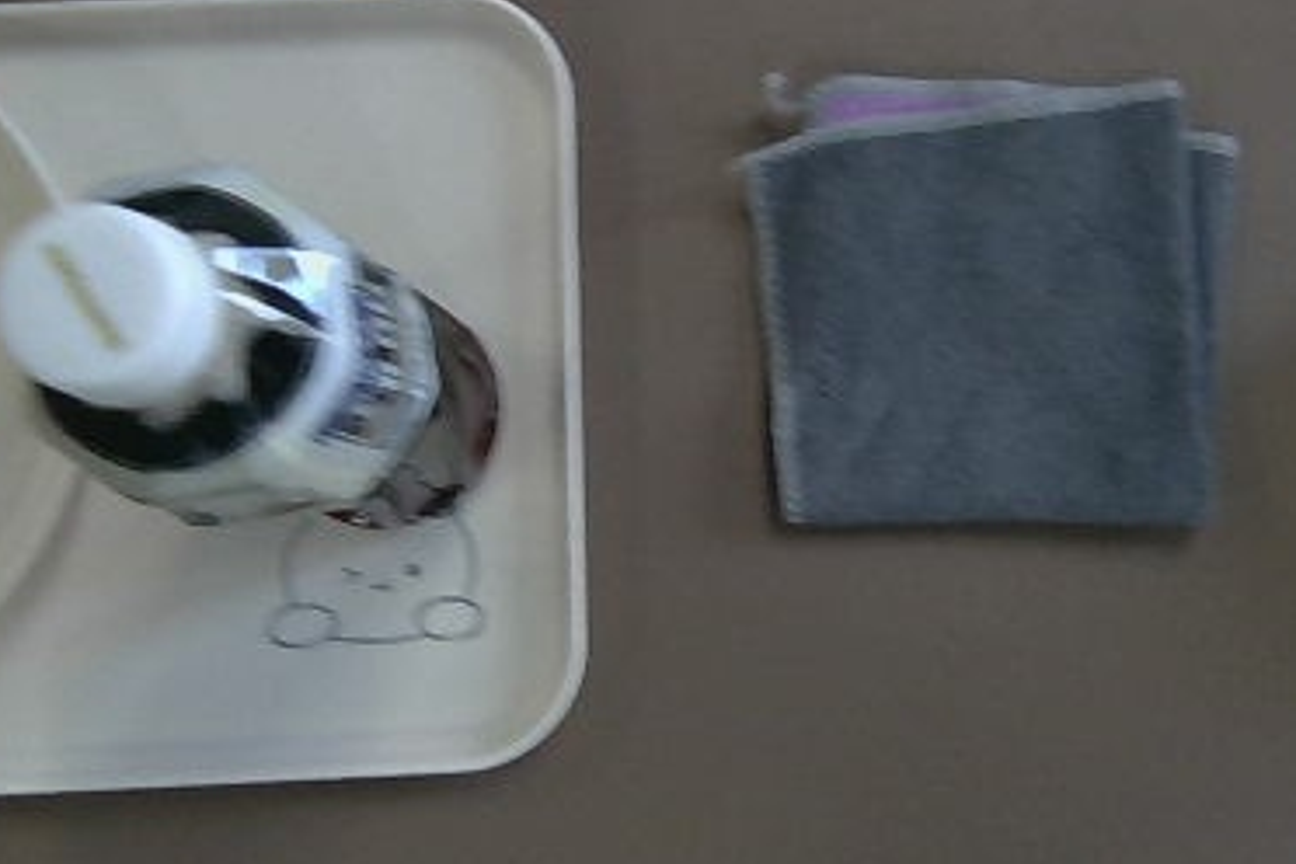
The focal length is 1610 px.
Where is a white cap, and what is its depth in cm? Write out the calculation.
Location: (109, 311)
Edge pixels: (78, 399), (140, 213)
Apparent size = sqrt((140 - 78)**2 + (399 - 213)**2) = 196 px
Physical size ~ 3.1 cm
Distance from the camera = focal length * physical size / apparent size = 1610 * 3.1 / 196 = 25.5 cm
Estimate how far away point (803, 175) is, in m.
0.460
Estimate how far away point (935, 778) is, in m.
0.460
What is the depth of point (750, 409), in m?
0.465
